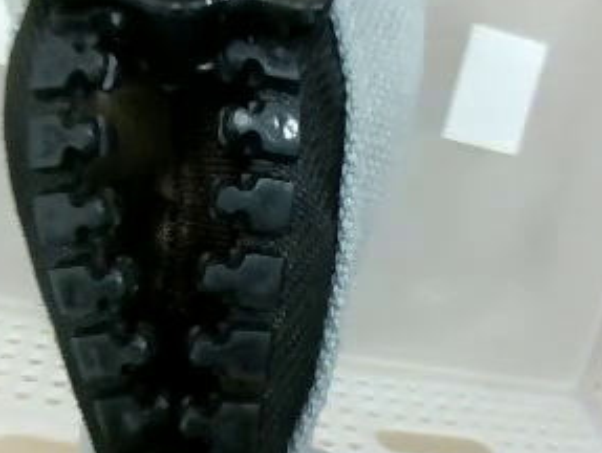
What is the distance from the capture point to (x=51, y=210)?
0.258 ft

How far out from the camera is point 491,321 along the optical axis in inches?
12.91

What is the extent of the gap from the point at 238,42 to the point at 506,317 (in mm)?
269

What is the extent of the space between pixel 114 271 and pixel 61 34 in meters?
0.027

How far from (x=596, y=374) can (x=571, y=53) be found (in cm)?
14.1

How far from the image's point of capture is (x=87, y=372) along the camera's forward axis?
8.2cm

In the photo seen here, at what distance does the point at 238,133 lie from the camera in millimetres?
80

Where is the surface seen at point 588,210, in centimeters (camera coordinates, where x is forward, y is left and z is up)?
(31.0, -12.2, 0.7)

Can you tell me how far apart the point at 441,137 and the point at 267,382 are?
0.246m

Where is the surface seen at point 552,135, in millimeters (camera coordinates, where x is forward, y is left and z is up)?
(306, -105, 38)

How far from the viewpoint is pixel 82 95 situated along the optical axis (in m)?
0.081

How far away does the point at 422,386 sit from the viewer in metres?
0.336

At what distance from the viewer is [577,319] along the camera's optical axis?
0.320 m

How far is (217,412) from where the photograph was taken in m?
0.081

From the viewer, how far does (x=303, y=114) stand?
0.081 metres

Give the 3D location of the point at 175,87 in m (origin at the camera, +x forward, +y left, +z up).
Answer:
(0.087, 0.015, 0.016)

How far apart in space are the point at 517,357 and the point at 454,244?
6.0 cm

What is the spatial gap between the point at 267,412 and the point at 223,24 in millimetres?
43
